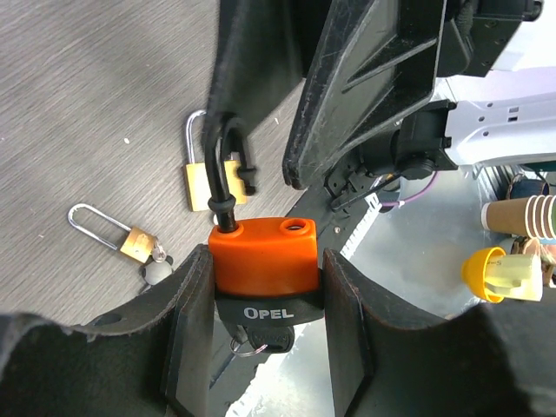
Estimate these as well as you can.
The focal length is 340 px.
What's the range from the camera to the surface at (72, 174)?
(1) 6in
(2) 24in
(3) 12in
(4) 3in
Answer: 3
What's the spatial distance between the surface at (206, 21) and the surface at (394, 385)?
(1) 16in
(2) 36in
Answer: 1
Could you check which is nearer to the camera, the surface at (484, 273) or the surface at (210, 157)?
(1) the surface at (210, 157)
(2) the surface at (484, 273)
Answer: 1
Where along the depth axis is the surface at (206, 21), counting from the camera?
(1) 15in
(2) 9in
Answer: 1
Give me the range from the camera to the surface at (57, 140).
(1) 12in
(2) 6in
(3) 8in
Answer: 1
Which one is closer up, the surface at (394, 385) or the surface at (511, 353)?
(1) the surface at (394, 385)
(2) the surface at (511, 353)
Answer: 2
